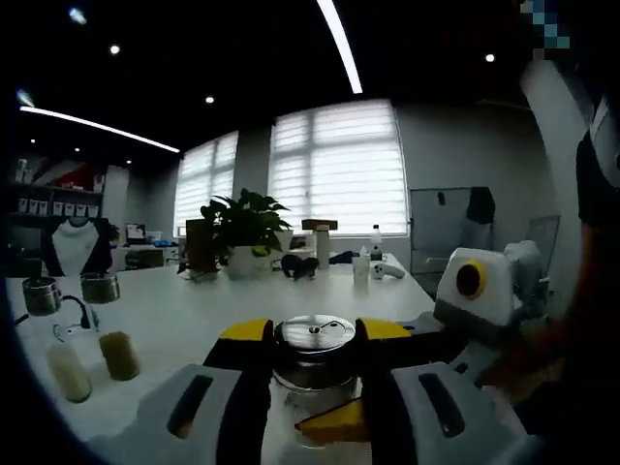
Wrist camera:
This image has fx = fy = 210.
Find out if the seasoning bottle at 312,336 is farther than 7 cm from the camera
Yes.
Between pixel 395,299 and pixel 229,181, how much farther out is the latter in centimeters? Just the number.
244.8
What's the camera's distance to the white table at 194,320 in centimeters? Just the number.
32.6
Checking: how far is the white table at 194,320 from the potted plant at 242,232 in centimeters? Just the number.
49.4
Now determine: pixel 178,325 or the potted plant at 242,232, which is farther from the camera?
potted plant at 242,232
